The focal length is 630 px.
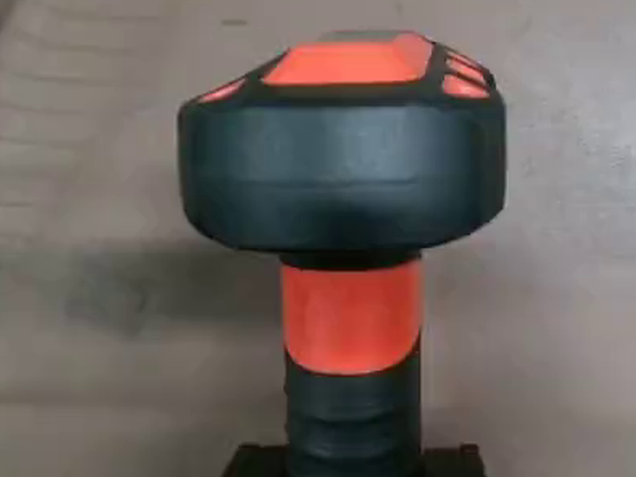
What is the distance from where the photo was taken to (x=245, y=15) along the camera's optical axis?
222 mm

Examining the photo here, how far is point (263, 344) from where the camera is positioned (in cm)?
22.6

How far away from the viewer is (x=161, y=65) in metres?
0.230

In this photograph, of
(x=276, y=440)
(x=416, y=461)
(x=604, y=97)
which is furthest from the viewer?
(x=276, y=440)

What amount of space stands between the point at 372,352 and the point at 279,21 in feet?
0.488

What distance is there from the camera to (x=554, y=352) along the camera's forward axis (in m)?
0.203

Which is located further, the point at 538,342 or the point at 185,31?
the point at 185,31

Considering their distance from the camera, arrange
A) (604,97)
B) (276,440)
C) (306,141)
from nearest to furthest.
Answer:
1. (306,141)
2. (604,97)
3. (276,440)

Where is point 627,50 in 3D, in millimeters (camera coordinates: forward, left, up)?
(195, -100, 61)

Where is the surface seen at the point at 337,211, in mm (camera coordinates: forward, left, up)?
(88, -3, 4)

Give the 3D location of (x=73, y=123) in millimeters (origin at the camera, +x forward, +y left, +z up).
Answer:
(238, 86, 41)

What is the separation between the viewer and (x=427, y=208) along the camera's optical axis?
0.290 feet

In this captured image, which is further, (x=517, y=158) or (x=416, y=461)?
(x=517, y=158)

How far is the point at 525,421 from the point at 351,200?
0.153m

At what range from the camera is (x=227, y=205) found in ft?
0.307

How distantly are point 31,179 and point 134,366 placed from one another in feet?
0.255

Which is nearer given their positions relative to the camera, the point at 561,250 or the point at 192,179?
the point at 192,179

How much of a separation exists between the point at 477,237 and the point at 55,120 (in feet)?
0.513

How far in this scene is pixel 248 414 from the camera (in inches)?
8.98

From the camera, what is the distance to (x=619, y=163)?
19.7 cm

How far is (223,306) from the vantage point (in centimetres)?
22.9

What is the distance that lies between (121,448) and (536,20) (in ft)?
0.698

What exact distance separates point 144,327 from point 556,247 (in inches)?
5.90
